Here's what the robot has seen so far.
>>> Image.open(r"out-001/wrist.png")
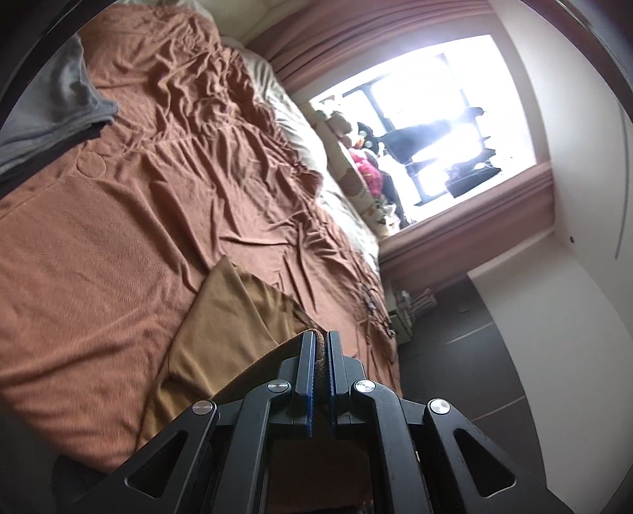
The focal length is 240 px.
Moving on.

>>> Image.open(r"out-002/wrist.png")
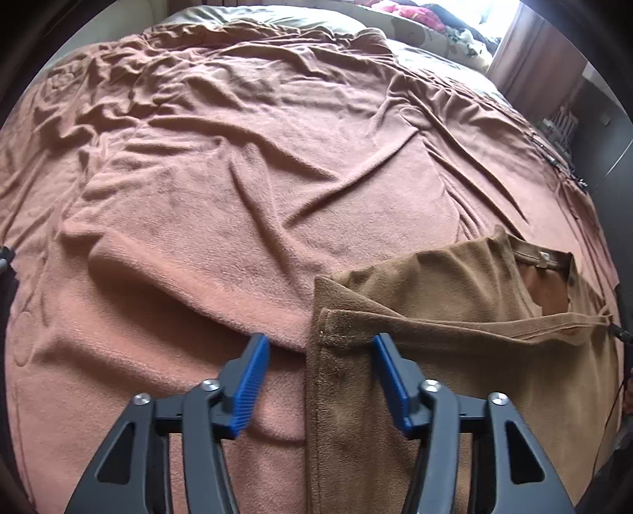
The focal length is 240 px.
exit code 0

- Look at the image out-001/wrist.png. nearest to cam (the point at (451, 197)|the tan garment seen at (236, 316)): The tan garment seen at (236, 316)
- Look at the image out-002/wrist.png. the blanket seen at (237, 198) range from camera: 0.174 m
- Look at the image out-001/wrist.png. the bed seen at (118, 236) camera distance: 0.225 m
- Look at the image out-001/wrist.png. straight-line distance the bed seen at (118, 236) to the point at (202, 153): 0.326 m
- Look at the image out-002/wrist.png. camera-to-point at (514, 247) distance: 0.195 m
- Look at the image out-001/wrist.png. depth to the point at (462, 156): 1.812 m
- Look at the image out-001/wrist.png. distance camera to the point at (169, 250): 0.293 m
